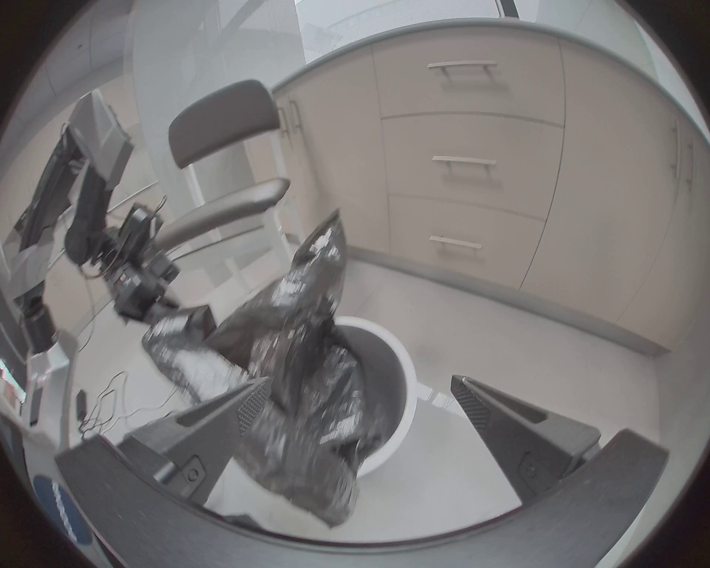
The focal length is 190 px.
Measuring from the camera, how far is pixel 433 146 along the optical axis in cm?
39.6

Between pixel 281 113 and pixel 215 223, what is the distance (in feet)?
2.03

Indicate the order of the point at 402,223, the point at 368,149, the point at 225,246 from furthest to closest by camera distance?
the point at 402,223
the point at 368,149
the point at 225,246

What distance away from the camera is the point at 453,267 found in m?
0.57

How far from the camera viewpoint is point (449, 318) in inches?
22.74

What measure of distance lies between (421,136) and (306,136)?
424 mm

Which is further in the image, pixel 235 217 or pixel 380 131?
pixel 380 131

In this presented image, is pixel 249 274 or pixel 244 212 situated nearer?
pixel 244 212

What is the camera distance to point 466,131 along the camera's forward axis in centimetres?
32.8

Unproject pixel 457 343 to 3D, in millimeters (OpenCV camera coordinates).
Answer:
(298, 175, 504)

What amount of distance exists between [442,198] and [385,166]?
0.19m

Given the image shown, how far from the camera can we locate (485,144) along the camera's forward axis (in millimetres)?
321

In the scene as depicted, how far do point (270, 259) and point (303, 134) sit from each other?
70.7 centimetres

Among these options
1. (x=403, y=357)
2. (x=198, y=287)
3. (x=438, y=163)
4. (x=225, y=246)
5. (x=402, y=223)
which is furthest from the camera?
(x=198, y=287)

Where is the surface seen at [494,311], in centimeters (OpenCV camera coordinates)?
(47.3, 9.5, 55.9)

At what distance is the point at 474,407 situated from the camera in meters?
0.07

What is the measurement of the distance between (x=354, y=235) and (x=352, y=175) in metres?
0.23

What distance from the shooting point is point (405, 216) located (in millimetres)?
573

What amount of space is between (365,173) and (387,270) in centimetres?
40.6

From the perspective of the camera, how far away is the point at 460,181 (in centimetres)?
41.2

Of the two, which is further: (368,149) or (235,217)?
(368,149)

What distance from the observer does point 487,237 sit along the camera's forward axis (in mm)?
451

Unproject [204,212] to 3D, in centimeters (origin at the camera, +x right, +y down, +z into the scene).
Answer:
(-28.0, -13.1, 28.6)
